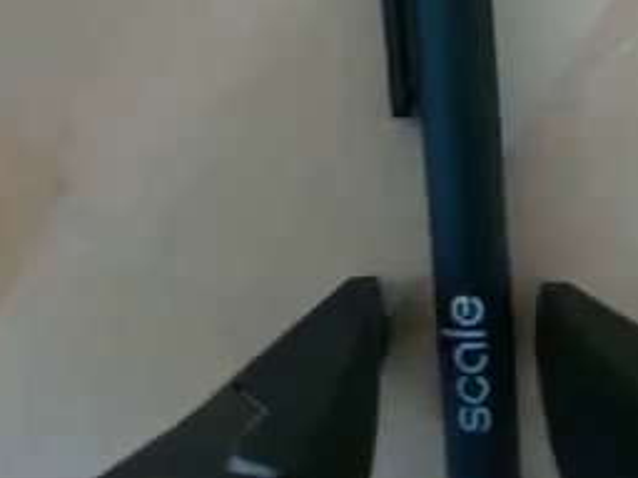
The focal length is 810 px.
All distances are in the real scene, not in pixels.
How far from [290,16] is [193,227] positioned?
0.089ft

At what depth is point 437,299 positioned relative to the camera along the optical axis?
0.092 metres

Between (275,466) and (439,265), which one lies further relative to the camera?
(439,265)

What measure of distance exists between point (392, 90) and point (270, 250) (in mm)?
24

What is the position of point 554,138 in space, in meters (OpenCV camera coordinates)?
(0.028, -0.012, 0.092)

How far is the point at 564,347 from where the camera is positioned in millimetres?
89

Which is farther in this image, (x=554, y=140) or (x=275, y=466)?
(x=554, y=140)

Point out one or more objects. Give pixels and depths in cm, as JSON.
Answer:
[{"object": "dark pen", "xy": [449, 168], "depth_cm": 8.8}]

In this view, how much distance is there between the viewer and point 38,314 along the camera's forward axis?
9.9cm

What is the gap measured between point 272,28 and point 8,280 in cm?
4.3

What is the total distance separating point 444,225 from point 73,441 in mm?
53

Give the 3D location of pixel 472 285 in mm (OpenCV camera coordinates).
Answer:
(17, 5, 89)

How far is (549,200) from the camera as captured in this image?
0.308 feet

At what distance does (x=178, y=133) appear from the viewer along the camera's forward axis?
94 mm

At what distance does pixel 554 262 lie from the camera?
0.096 m

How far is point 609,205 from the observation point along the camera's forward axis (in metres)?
0.094

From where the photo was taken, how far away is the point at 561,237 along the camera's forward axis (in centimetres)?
9.5
